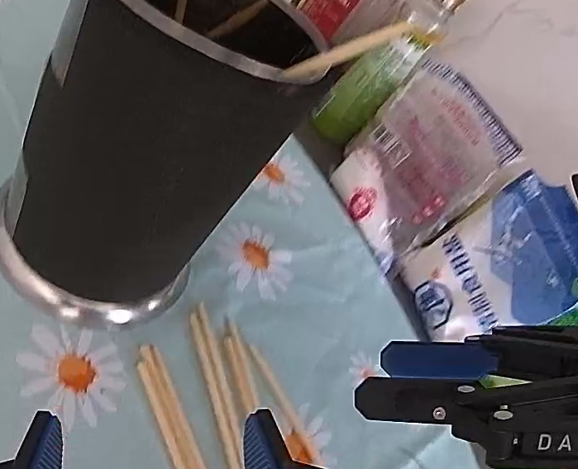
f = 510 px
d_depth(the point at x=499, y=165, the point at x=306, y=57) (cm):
14.2
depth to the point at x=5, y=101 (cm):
30.0
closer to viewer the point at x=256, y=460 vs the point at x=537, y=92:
point at x=256, y=460
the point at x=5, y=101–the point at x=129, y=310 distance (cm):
17.6
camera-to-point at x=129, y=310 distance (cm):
25.6
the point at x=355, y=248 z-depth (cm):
42.2
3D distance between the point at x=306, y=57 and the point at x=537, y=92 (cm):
30.5
